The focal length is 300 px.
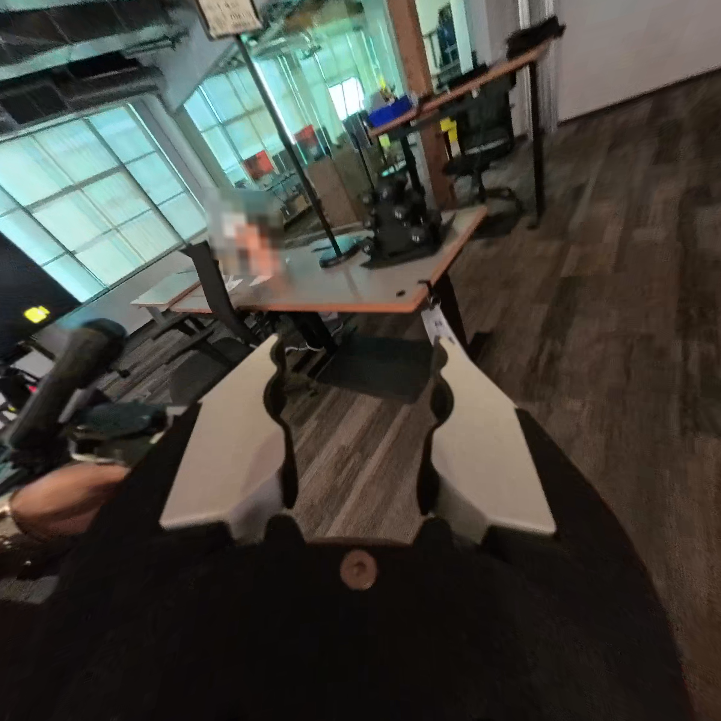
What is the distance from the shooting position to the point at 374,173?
161.32 inches

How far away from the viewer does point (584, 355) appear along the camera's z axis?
1403 mm

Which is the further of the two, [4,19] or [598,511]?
[4,19]

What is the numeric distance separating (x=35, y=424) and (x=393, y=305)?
3.052ft

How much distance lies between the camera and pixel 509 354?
1.593 metres

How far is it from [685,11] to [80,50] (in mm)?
6050

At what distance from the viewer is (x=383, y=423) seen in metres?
1.605

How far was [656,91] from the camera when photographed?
3.464m

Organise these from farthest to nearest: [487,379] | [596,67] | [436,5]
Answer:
1. [436,5]
2. [596,67]
3. [487,379]

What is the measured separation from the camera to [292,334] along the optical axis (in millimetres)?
2773

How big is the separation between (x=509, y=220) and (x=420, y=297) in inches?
88.75

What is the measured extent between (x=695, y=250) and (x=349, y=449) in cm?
209.2

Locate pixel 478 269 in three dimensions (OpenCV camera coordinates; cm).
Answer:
(91.3, -70.7, 233.9)

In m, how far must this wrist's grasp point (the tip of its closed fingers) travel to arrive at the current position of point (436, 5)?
6.564

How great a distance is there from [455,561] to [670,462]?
1.404m

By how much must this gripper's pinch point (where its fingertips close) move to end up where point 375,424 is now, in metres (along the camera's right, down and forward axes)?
(0.079, 0.357, 1.467)

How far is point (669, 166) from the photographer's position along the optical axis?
2276 mm

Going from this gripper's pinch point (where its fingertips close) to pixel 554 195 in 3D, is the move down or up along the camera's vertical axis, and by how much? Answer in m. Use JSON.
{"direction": "up", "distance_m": 1.453}

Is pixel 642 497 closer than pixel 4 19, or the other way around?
pixel 642 497

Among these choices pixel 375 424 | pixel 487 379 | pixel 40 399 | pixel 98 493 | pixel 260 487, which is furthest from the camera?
pixel 375 424

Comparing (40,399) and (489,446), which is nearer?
(489,446)

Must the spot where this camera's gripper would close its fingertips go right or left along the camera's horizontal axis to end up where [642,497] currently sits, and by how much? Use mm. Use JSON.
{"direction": "right", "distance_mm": 890}

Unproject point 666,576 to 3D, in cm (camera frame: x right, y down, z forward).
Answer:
(82.3, 58.3, 81.4)

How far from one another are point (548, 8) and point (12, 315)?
669.5cm

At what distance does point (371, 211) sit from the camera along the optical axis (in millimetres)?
1213

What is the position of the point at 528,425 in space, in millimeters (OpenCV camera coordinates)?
(46, 18, 83)

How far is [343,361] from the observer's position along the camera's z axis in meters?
2.160
